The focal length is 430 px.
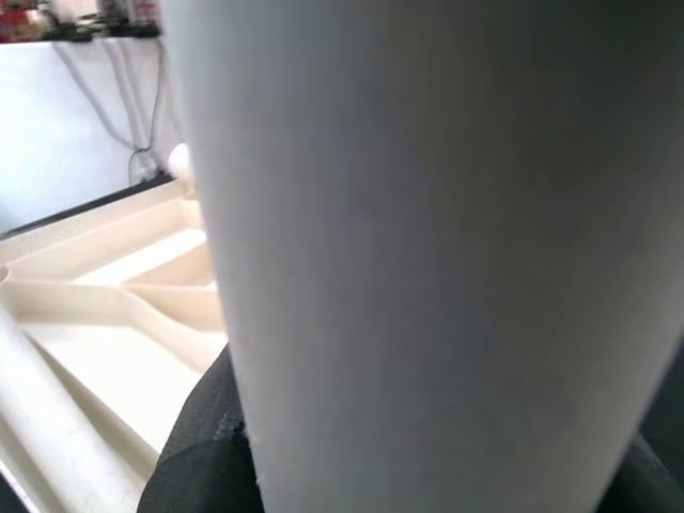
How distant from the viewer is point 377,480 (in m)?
0.061

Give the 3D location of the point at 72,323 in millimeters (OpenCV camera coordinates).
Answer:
(-211, 57, 341)

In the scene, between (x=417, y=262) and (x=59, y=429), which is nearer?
(x=417, y=262)

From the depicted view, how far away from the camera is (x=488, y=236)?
0.045 m

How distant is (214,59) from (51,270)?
1.486 ft

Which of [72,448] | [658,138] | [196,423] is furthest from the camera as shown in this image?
[72,448]

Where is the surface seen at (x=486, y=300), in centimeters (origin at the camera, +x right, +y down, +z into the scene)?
(1.6, 0.6, 4.8)

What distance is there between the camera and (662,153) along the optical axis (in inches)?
1.72

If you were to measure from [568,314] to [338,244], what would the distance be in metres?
0.027

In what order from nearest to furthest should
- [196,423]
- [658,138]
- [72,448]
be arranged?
1. [658,138]
2. [196,423]
3. [72,448]

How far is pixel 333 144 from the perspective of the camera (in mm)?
45

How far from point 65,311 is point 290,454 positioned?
1.166ft

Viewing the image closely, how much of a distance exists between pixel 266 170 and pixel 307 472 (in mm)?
44

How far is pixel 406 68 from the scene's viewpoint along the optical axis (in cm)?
4.2

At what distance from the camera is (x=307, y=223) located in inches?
1.92

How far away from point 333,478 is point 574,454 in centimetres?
3.3

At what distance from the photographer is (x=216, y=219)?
5.7cm

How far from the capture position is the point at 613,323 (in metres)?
0.050

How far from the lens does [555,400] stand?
5.3cm

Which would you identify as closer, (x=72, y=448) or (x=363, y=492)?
(x=363, y=492)

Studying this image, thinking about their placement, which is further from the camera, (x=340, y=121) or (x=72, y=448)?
(x=72, y=448)

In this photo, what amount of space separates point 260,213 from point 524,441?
44 millimetres

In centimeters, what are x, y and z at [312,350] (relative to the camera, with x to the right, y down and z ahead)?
(-0.4, 1.3, 5.5)
